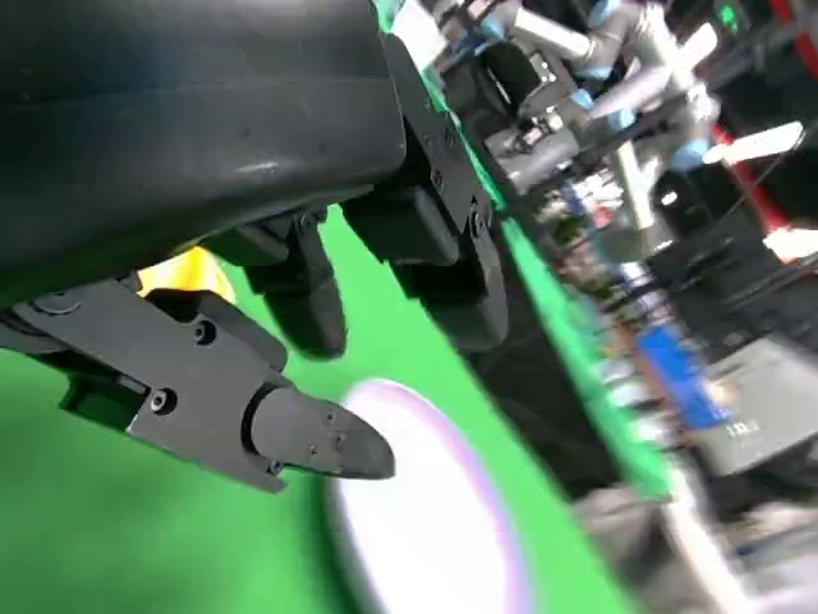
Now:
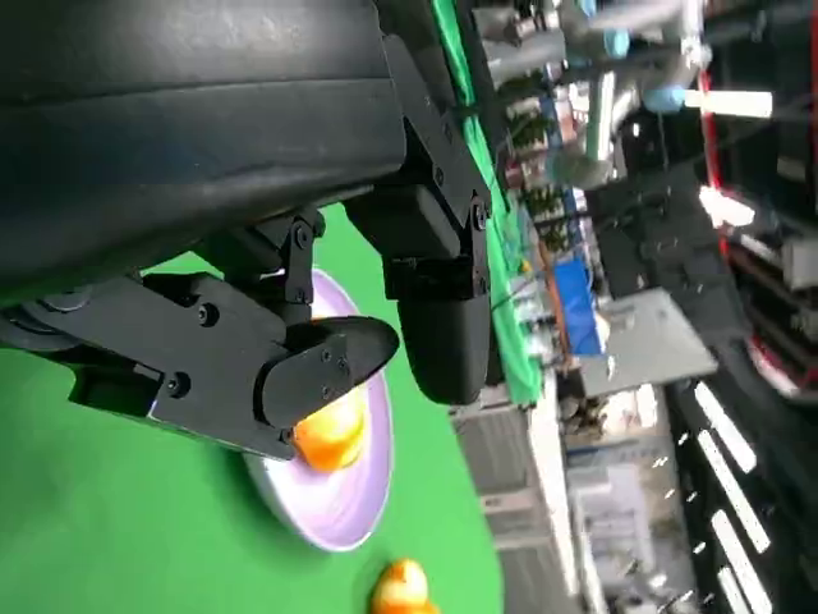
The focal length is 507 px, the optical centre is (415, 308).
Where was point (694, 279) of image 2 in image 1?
[795, 320]
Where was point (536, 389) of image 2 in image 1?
[661, 477]
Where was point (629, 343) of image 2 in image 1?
[748, 402]
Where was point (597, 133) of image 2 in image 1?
[633, 206]
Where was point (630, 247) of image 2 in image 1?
[710, 305]
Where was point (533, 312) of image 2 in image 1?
[631, 395]
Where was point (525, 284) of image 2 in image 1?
[613, 366]
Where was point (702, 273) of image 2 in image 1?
[801, 312]
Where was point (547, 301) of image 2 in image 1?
[643, 381]
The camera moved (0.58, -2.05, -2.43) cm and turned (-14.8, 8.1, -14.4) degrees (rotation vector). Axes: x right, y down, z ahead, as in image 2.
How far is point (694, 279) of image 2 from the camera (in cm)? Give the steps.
In image 1: (795, 320)
Lens distortion: small
Corrected for the turn = (795, 320) rotated by (14.8, -8.1, 14.4) degrees = (697, 272)
Disparity in y = 272 - 279 = -7 px, too small to triangulate
Depth by eye: about 216.5 cm
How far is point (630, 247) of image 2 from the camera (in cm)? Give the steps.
In image 1: (710, 305)
Lens distortion: small
Corrected for the turn = (710, 305) rotated by (14.8, -8.1, 14.4) degrees = (633, 239)
Disparity in y = 239 - 247 = -8 px, too small to triangulate
Depth by eye: about 231.0 cm
